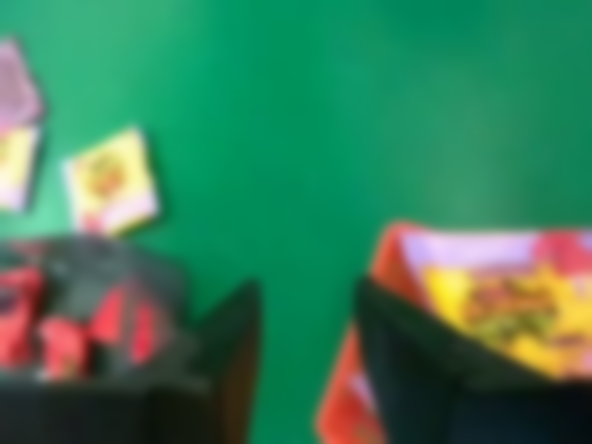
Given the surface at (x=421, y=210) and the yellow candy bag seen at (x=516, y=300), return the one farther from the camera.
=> Of the surface at (x=421, y=210) and the yellow candy bag seen at (x=516, y=300), the more distant from the viewpoint is the surface at (x=421, y=210).
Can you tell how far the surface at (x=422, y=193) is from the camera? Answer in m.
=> Measured from the camera, the surface at (x=422, y=193) is 0.25 m away.
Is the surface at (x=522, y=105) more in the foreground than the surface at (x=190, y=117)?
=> yes
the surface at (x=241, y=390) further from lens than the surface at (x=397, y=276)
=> no
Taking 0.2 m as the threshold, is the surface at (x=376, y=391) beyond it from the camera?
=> no
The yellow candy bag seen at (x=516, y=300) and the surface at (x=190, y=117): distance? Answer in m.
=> The actual distance between the yellow candy bag seen at (x=516, y=300) and the surface at (x=190, y=117) is close to 0.25 m.
